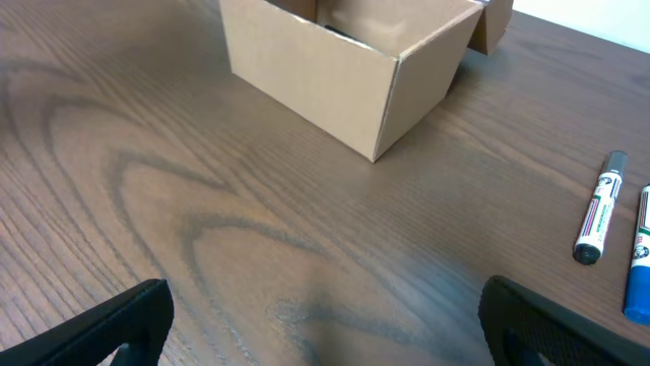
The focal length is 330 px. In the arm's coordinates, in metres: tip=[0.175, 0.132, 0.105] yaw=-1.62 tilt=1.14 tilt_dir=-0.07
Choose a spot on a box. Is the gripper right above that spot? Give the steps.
Box: pixel (352, 60)
Where the gripper would land: below the image
Offset right in the image ≈ 0.021 m
Offset up in the image ≈ 0.182 m
Image right, in the arm's axes = (cos(yaw), sin(yaw)) = (cos(-1.62), sin(-1.62)) = (-0.049, -0.999)
Image up, in the arm's axes = (-sin(yaw), cos(yaw)) = (0.999, -0.049)
Move = offset right * image right + offset up * image up = 0.021 * (-0.049, -0.999) + 0.182 * (0.999, -0.049) = (0.181, -0.030) m
New position = tip + move = (0.175, 0.132) + (0.181, -0.030) = (0.356, 0.102) m
Length of the move = sqrt(0.181^2 + (-0.030)^2) = 0.183 m
Lined up (within 0.02 m)? 0.183 >= 0.02, so no
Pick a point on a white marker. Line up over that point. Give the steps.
White marker: pixel (590, 244)
Where the gripper would land: below the image
Offset right in the image ≈ 0.198 m
Offset up in the image ≈ 0.086 m
Image right, in the arm's axes = (cos(yaw), sin(yaw)) = (cos(-1.62), sin(-1.62)) = (-0.049, -0.999)
Image up, in the arm's axes = (-sin(yaw), cos(yaw)) = (0.999, -0.049)
Move = offset right * image right + offset up * image up = 0.198 * (-0.049, -0.999) + 0.086 * (0.999, -0.049) = (0.076, -0.202) m
New position = tip + move = (0.175, 0.132) + (0.076, -0.202) = (0.251, -0.070) m
Length of the move = sqrt(0.076^2 + (-0.202)^2) = 0.216 m
Lined up already (within 0.02 m)? 0.216 >= 0.02, so no
